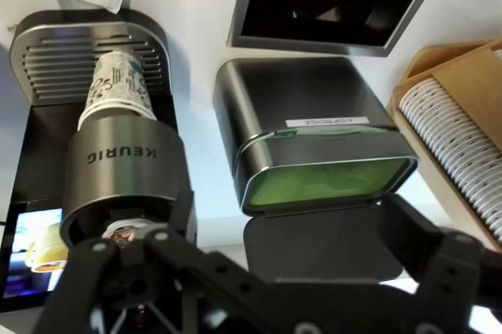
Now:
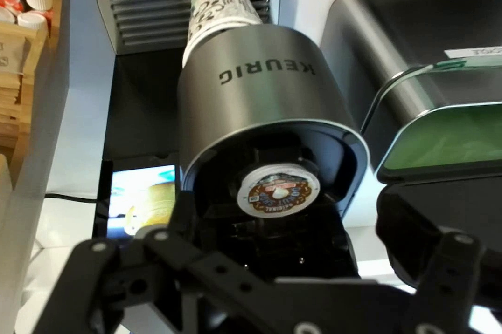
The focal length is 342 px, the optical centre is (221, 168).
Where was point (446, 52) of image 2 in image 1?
[287, 122]
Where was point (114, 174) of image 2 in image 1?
[19, 215]
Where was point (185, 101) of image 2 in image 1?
[67, 169]
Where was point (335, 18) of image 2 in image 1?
[220, 80]
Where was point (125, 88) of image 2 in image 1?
[37, 137]
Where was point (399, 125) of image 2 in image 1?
[249, 175]
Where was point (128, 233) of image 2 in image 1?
[27, 265]
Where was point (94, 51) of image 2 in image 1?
[13, 98]
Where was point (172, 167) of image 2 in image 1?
hidden
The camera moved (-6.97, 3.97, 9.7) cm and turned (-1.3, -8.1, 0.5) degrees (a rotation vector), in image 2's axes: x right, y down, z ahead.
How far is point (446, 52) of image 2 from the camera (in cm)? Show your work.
In image 1: (287, 122)
Lens distortion: small
Corrected for the turn = (287, 122) rotated by (1.3, 8.1, -0.5) degrees = (339, 111)
Shift in x = 339 - 446 = -107 px
Pixels from centre = 339 - 221 = 118 px
Depth = (focal length · move right - pixels from centre · move ahead) / shift = (342 · (-6.97) - 118 · 9.7) / (-107) = (-2383.74 - 1144.6) / (-107) = -3528.34 / (-107) = 33.0 cm
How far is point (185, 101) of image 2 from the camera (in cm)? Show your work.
In image 1: (67, 169)
Lens distortion: small
Corrected for the turn = (67, 169) rotated by (1.3, 8.1, -0.5) degrees = (122, 162)
Shift in x = 122 - 185 = -63 px
Pixels from centre = 122 - 221 = -99 px
Depth = (focal length · move right - pixels from centre · move ahead) / shift = (342 · (-6.97) - (-99) · 9.7) / (-63) = (-2383.74 - (-960.3)) / (-63) = -1423.44 / (-63) = 22.6 cm
